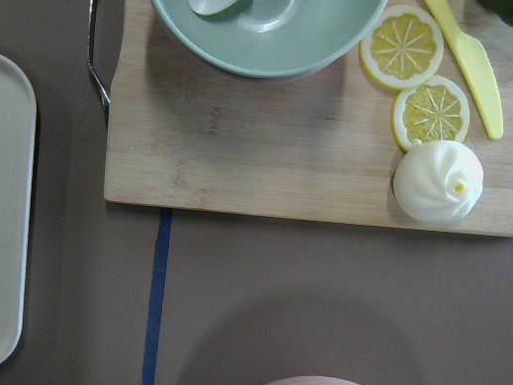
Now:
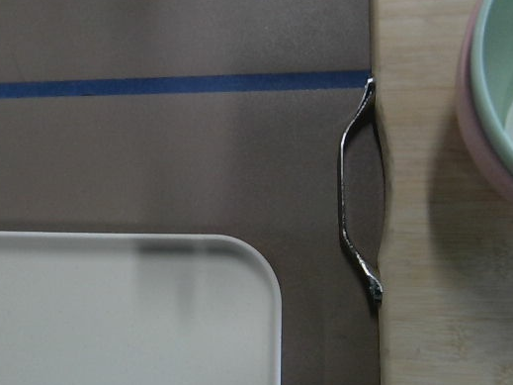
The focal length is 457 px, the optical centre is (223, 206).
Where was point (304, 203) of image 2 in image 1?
[62, 35]
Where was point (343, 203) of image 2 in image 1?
[91, 38]
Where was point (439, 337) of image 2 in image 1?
[142, 139]
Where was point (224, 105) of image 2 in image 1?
out of view
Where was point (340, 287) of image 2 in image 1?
[84, 102]
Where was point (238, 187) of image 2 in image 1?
[10, 15]
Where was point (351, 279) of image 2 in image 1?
[92, 97]
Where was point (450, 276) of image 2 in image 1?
[155, 98]
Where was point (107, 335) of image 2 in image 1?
out of view
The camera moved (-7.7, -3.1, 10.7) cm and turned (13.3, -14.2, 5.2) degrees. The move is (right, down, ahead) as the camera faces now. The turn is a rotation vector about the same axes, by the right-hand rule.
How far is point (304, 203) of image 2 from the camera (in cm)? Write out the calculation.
Match in image 1: (62, 35)
Lens distortion: small
Corrected for the turn = (62, 35) rotated by (-13.3, 14.2, -5.2) degrees = (178, 163)
Parallax in x = 178 - 304 = -126 px
Pixels from centre = 178 - 223 = -45 px
Depth = (focal length * move right - pixels from centre * move ahead) / parallax = (457 * (-7.7) - (-45) * 10.7) / (-126) = (-3518.9 - (-481.5)) / (-126) = -3037.4 / (-126) = 24.1 cm
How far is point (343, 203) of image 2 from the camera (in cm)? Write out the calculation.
Match in image 1: (91, 38)
Lens distortion: small
Corrected for the turn = (91, 38) rotated by (-13.3, 14.2, -5.2) degrees = (203, 162)
Parallax in x = 203 - 343 = -140 px
Pixels from centre = 203 - 223 = -20 px
Depth = (focal length * move right - pixels from centre * move ahead) / parallax = (457 * (-7.7) - (-20) * 10.7) / (-140) = (-3518.9 - (-214)) / (-140) = -3304.9 / (-140) = 23.6 cm
